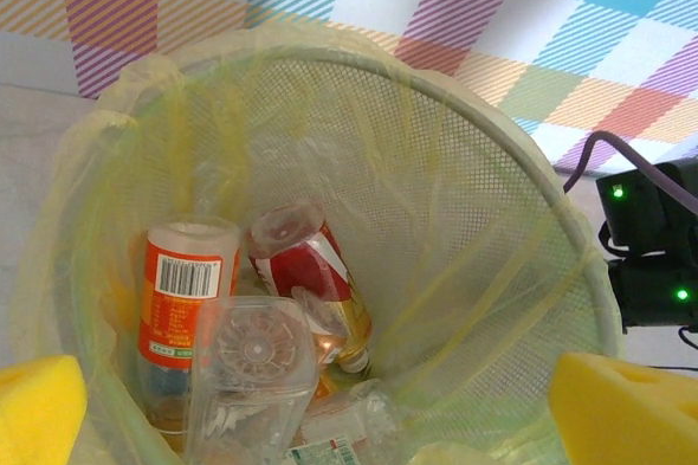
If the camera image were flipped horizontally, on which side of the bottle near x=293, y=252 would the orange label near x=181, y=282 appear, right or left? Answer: Right
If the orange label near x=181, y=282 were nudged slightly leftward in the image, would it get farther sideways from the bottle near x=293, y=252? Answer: Yes
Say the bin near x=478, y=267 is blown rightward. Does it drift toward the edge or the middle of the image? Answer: The edge
